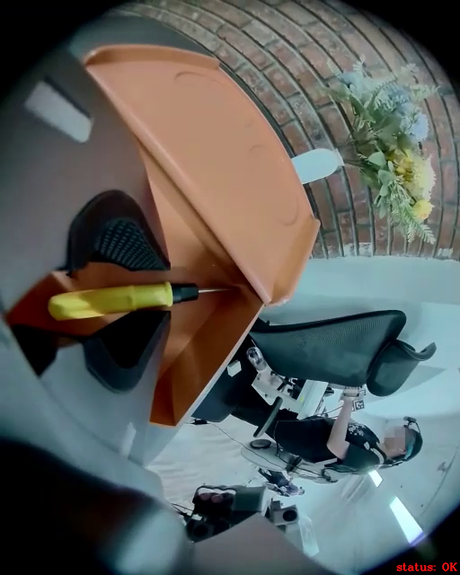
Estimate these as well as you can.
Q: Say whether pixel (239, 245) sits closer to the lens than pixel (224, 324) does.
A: yes
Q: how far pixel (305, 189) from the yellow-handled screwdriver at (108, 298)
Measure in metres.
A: 0.525
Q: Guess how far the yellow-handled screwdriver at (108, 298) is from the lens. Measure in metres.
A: 0.079
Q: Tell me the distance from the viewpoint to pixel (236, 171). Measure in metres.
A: 0.075
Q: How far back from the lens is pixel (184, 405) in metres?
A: 0.077
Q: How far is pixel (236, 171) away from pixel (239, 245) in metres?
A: 0.054
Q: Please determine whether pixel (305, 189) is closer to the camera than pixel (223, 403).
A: yes
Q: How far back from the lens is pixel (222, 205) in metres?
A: 0.072
